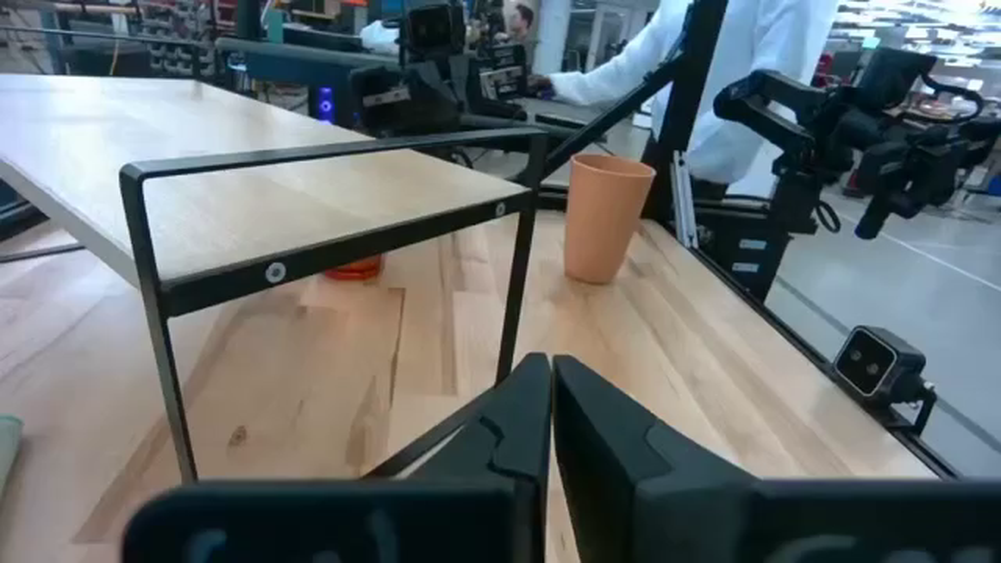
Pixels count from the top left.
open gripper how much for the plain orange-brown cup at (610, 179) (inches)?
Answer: 2.9 in
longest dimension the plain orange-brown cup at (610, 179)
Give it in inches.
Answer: 5.5 in
